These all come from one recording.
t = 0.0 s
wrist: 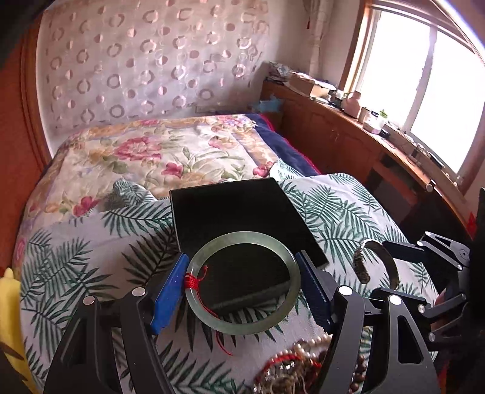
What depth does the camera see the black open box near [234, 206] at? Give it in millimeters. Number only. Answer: 193
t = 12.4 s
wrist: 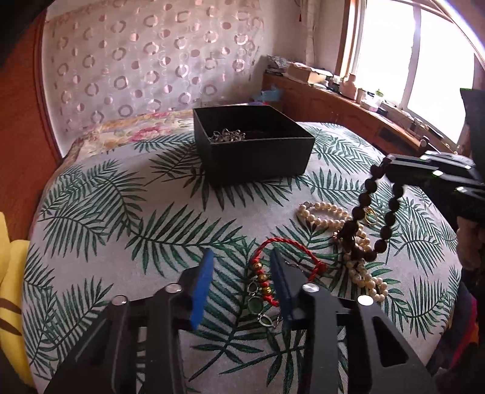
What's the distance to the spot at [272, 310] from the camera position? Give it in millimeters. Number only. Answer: 122
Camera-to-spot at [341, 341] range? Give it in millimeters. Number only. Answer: 101
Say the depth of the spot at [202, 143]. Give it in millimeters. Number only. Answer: 206
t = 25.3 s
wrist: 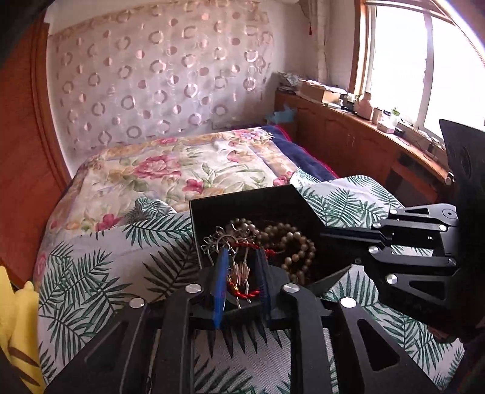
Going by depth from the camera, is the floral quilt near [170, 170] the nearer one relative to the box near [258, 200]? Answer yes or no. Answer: No
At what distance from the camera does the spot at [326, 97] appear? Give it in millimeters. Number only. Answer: 1317
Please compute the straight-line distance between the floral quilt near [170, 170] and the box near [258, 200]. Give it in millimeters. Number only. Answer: 778
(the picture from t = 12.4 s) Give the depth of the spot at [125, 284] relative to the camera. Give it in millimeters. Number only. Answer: 121
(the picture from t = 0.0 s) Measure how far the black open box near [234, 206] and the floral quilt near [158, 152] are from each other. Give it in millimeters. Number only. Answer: 798
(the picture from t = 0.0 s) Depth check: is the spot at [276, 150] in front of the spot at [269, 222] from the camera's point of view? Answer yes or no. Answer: No
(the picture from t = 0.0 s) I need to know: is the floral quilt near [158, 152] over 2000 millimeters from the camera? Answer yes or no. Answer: No
